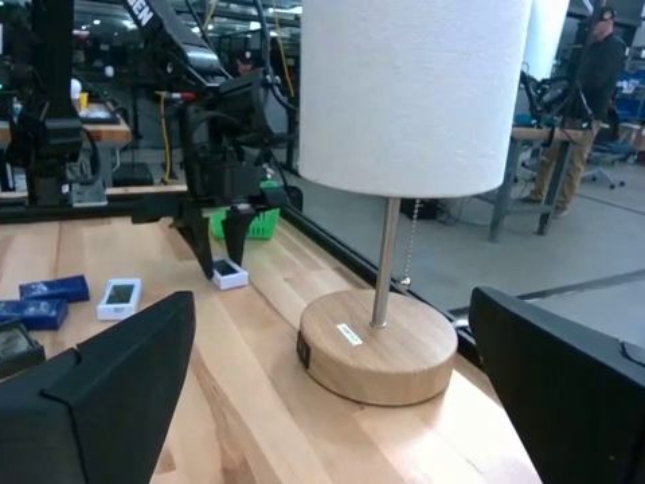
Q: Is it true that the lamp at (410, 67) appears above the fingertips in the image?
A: Yes.
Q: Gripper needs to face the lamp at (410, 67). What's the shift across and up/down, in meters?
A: 0.053m to the right and 0.061m up to line up with the lamp at (410, 67).
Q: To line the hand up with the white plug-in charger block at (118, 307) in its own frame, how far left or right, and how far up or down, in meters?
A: To line the gripper up with the white plug-in charger block at (118, 307) in its own frame, it should move 0.188m to the left and 0.154m down.
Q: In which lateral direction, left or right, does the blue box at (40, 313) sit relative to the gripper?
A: The blue box at (40, 313)? left.
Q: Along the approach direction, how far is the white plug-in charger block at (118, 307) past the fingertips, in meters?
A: The white plug-in charger block at (118, 307): 0.280m.
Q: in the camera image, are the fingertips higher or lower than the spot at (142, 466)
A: The fingertips are higher in the camera image.
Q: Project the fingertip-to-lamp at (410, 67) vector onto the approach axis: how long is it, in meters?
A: Estimated 0.177m.
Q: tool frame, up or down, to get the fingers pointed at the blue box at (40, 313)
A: In the end effector's frame, pointing straight at the blue box at (40, 313) requires the gripper to move down.
